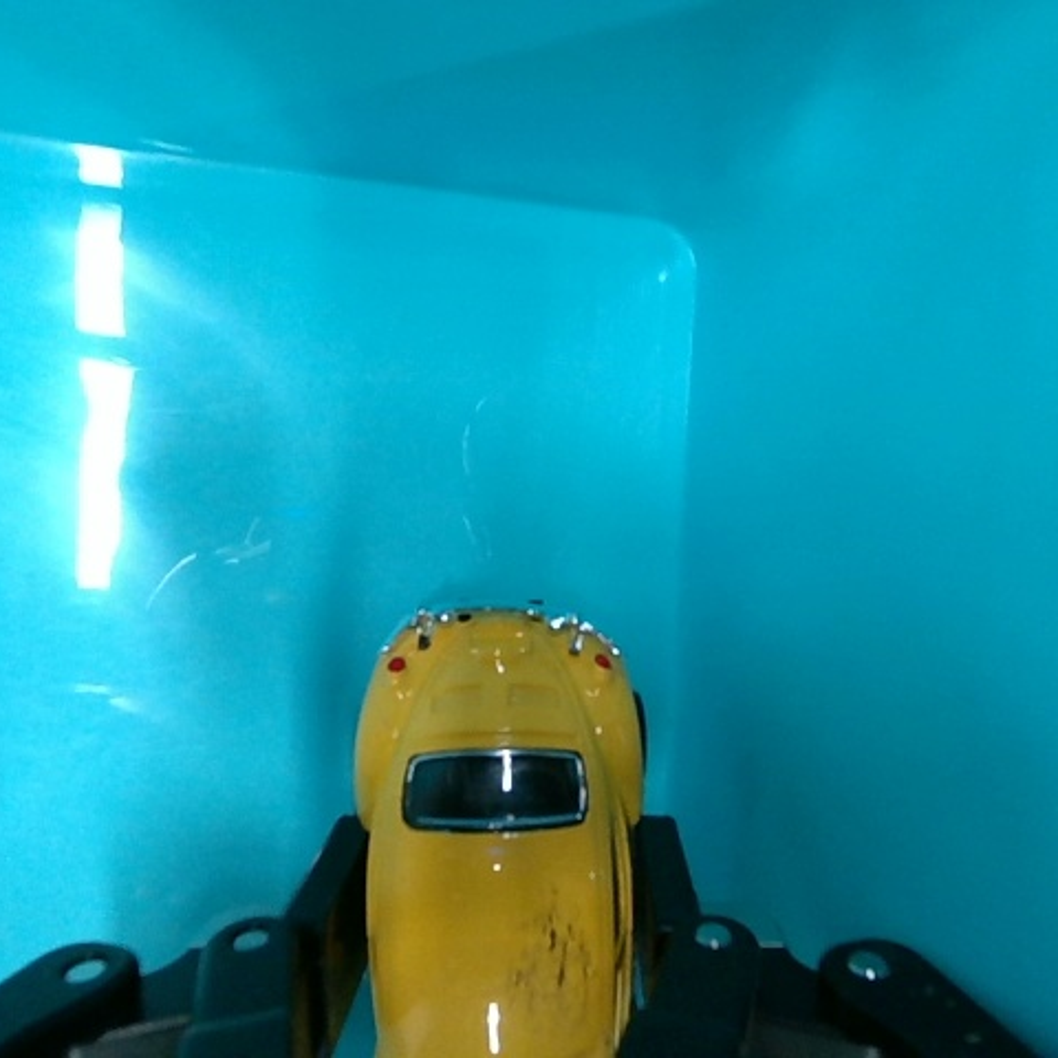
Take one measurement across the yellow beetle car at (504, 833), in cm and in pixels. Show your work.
Actual size ≈ 4.0 cm
Edge pixels: (371, 833), (629, 833)
Size in the image = 629 - 371 = 258 px
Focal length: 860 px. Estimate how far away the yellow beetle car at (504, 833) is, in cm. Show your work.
Distance = focal length * actual size / size in the image = 860 * 4.0 / 258 = 13.3 cm
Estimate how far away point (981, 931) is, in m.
0.105
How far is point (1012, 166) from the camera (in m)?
0.099
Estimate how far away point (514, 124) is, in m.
0.139
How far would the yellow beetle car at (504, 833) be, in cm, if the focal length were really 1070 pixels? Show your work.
Distance = focal length * actual size / size in the image = 1070 * 4.0 / 258 = 16.6 cm
